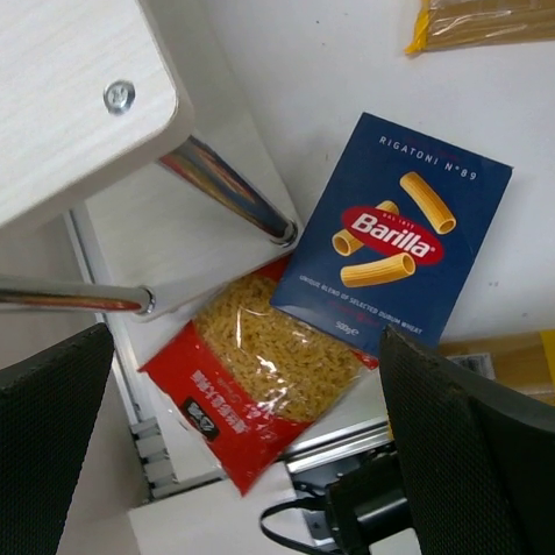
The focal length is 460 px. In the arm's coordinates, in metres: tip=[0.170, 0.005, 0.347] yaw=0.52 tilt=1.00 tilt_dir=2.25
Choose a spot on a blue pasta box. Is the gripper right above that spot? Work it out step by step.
Blue pasta box: at (389, 247)
Where the gripper would land: (324, 326)
Offset right in the picture ≈ 0.053 m
Offset up in the picture ≈ 0.066 m
Picture right, in the arm's axes = (cos(yaw), sin(yaw)) = (cos(0.52), sin(0.52)) = (0.868, 0.497)
Picture up, in the arm's axes = (-sin(yaw), cos(yaw)) = (-0.497, 0.868)
Move = offset right × picture right + offset up × picture up = 0.053 × (0.868, 0.497) + 0.066 × (-0.497, 0.868) = (0.013, 0.084) m
Target = tip + move = (0.170, 0.005) + (0.013, 0.084) = (0.183, 0.089) m
Length of the move = √(0.013² + 0.084²) = 0.085 m
Lined up (within 0.02 m)? 0.085 ≥ 0.02, so no
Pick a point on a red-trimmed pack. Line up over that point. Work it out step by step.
Red-trimmed pack: at (249, 374)
Where the gripper would land: (324, 326)
Offset right in the picture ≈ -0.082 m
Offset up in the picture ≈ -0.048 m
Picture right, in the arm's axes = (cos(yaw), sin(yaw)) = (cos(0.52), sin(0.52)) = (0.868, 0.497)
Picture up, in the arm's axes = (-sin(yaw), cos(yaw)) = (-0.497, 0.868)
Move = offset right × picture right + offset up × picture up = -0.082 × (0.868, 0.497) + (-0.048) × (-0.497, 0.868) = (-0.047, -0.082) m
Target = tip + move = (0.170, 0.005) + (-0.047, -0.082) = (0.123, -0.077) m
Length of the move = √((-0.047)² + (-0.082)²) = 0.095 m
Already lined up (within 0.02 m)? 0.095 ≥ 0.02, so no
